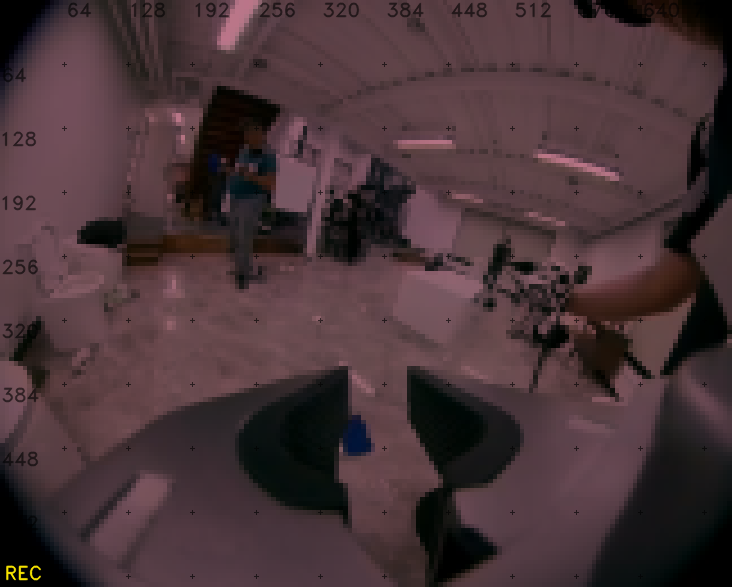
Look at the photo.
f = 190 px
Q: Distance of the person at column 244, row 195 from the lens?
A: 5 ft
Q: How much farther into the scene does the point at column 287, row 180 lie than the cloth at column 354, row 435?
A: 6 ft
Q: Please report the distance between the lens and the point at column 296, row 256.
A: 11 ft
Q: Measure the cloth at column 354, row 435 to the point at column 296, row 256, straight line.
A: 10 ft
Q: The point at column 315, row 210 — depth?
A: 11 ft
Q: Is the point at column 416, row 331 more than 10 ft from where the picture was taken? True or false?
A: false
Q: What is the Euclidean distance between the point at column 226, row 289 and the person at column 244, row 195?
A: 3 ft
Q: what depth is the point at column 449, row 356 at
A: 5 ft
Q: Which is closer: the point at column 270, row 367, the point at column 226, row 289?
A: the point at column 270, row 367
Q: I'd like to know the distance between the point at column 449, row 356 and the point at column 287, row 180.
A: 11 ft
